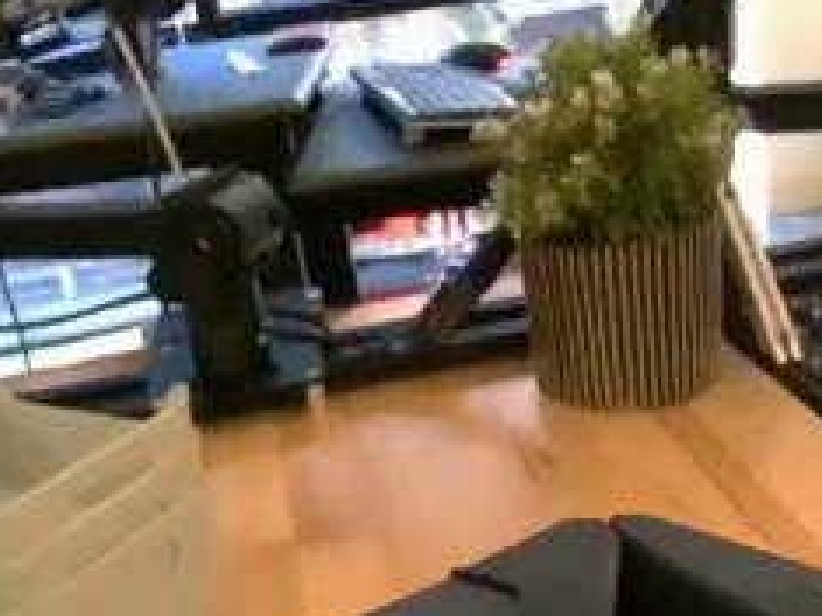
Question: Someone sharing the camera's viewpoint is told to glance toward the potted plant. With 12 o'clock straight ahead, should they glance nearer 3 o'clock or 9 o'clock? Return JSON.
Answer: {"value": "3 o'clock"}

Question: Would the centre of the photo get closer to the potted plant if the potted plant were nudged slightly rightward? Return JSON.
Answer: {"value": "no"}

